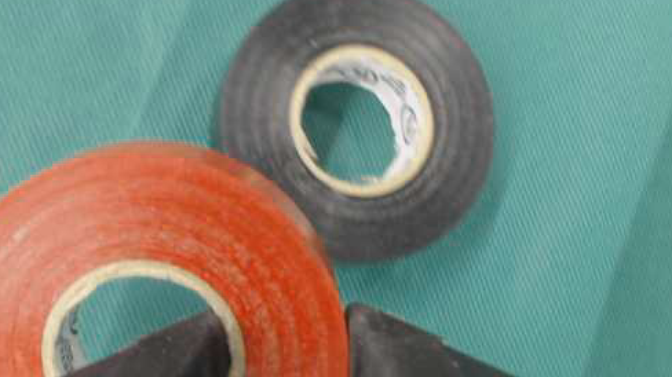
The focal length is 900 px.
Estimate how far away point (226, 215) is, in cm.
15.3
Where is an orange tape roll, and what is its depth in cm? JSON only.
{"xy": [179, 213], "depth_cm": 15.3}
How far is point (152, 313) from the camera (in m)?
0.22
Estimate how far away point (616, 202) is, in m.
0.26
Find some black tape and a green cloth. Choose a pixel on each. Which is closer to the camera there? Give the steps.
Black tape: pixel (324, 18), depth ≈ 21.8 cm
Green cloth: pixel (580, 277), depth ≈ 25.1 cm
Comparison: 21.8 < 25.1
Closer to the camera: black tape
